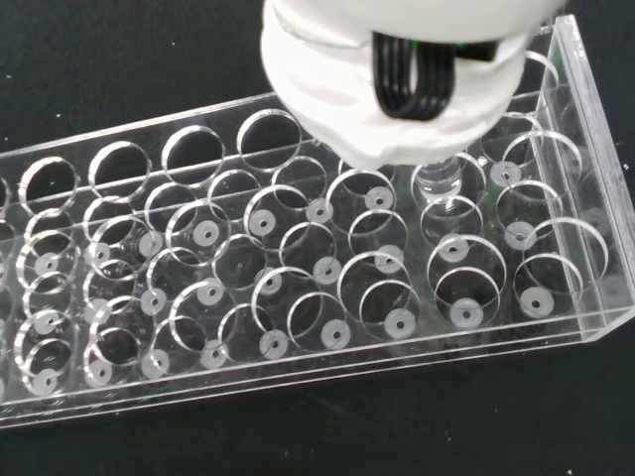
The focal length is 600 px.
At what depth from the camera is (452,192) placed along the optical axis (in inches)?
8.88

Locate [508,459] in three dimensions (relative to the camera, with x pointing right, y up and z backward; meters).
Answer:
(0.062, -0.073, -0.201)

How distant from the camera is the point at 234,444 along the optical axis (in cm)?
22.0

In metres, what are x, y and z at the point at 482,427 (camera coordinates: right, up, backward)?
(0.054, -0.064, -0.205)

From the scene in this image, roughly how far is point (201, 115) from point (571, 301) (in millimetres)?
136

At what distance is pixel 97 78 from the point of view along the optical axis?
27.9 centimetres

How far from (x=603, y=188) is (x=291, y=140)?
12.9cm

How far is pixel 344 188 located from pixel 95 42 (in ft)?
0.473

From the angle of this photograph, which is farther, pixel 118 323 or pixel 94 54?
pixel 94 54

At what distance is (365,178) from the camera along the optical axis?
23.5 centimetres

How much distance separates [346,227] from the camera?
232mm

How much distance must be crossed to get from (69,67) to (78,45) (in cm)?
1.2

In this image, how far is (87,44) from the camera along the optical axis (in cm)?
28.6

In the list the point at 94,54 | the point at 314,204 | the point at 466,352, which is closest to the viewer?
the point at 466,352

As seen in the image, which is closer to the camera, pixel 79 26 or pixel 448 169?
pixel 448 169

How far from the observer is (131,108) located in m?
0.271

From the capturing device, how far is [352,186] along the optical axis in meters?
0.236

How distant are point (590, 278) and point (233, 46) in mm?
177

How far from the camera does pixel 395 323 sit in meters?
0.218

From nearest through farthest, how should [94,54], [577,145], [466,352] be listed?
[577,145] < [466,352] < [94,54]

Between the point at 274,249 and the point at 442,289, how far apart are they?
6.6 centimetres

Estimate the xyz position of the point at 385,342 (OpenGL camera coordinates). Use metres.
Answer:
(0.023, -0.037, -0.218)

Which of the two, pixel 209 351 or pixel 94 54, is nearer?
pixel 209 351
